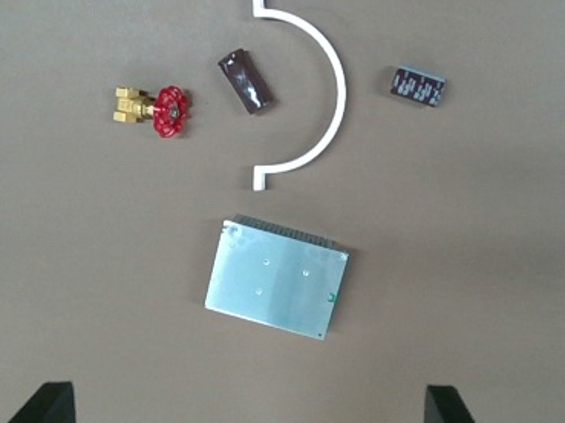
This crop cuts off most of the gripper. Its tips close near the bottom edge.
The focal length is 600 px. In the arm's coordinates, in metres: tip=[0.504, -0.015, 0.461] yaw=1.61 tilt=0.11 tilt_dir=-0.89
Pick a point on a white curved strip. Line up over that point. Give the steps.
White curved strip: at (262, 170)
Where the gripper would land: (316, 183)
Error right in the picture: about -0.053 m
Error up in the picture: about 0.017 m
Picture right, in the arm's axes = (cos(yaw), sin(yaw)) = (cos(1.61), sin(1.61)) = (-0.039, 0.999)
Picture up, in the arm's axes = (-sin(yaw), cos(yaw)) = (-0.999, -0.039)
Move = error right * picture right + error up * picture up = -0.053 * (-0.039, 0.999) + 0.017 * (-0.999, -0.039) = (-0.015, -0.054) m
New position = tip + move = (0.504, -0.015) + (-0.015, -0.054) = (0.489, -0.069) m
Distance to move = sqrt((-0.015)^2 + (-0.054)^2) = 0.056 m
Lined up to begin with (within 0.02 m)? 0.056 >= 0.02, so no
